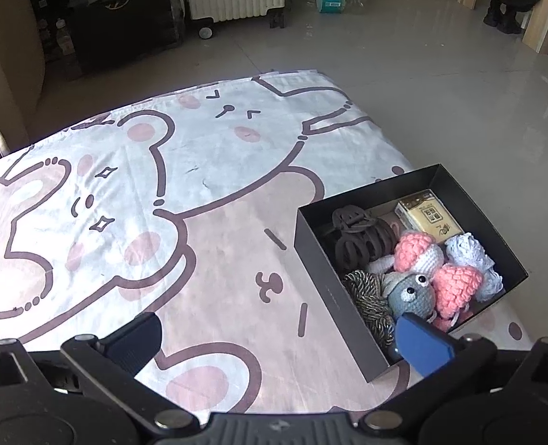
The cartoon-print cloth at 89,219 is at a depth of 17.3 in.
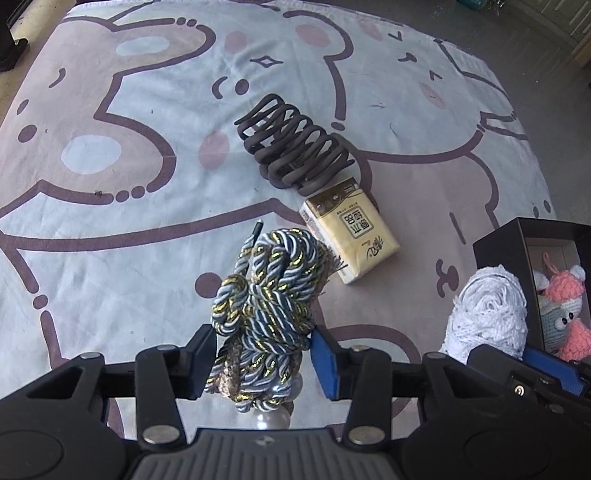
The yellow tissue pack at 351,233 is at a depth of 10.8 in.
